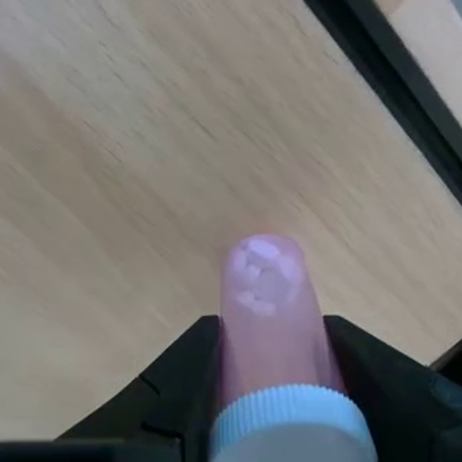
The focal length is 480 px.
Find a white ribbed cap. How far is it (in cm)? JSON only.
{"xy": [293, 452], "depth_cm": 7.2}
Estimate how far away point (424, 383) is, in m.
0.072
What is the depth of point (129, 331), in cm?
13.7
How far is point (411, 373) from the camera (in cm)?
7.6
